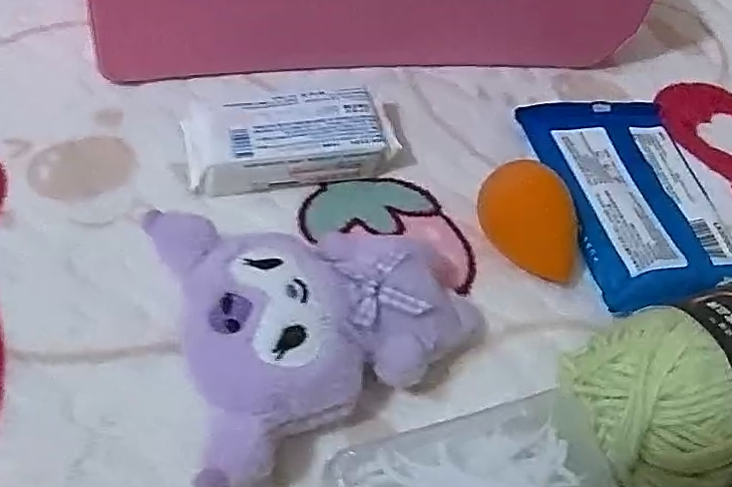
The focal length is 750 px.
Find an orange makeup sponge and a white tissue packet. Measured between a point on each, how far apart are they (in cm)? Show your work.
Orange makeup sponge: pixel (524, 206), depth ≈ 28.9 cm
White tissue packet: pixel (296, 138), depth ≈ 30.4 cm
Difference across the image ≈ 9.7 cm
Depth difference = 30.4 - 28.9 = 1.5 cm
Distance = √(difference across the image² + depth difference²) = √(9.7² + 1.5²) = 9.8 cm
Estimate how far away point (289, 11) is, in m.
0.313
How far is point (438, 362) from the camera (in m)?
0.278
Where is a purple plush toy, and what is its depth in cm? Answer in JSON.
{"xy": [285, 324], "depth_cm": 24.2}
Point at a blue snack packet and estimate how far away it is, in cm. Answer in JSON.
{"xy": [658, 242], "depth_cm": 29.5}
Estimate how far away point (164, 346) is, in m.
0.271
